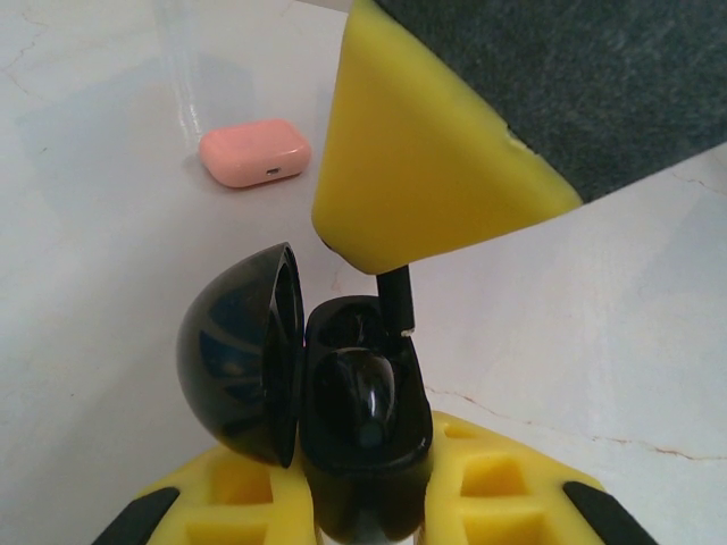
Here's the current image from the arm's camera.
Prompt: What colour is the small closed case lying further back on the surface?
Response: The closed case is salmon pink.

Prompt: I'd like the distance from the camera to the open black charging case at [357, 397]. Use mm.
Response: 61 mm

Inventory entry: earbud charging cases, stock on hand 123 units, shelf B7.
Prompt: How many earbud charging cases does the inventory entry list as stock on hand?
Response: The entry lists 123 units in stock.

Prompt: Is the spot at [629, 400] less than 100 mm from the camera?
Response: No

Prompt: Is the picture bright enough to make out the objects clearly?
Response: Yes, the lighting is bright enough to see the objects clearly.

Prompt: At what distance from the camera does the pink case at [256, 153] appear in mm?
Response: 244 mm

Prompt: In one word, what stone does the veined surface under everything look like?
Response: Marble

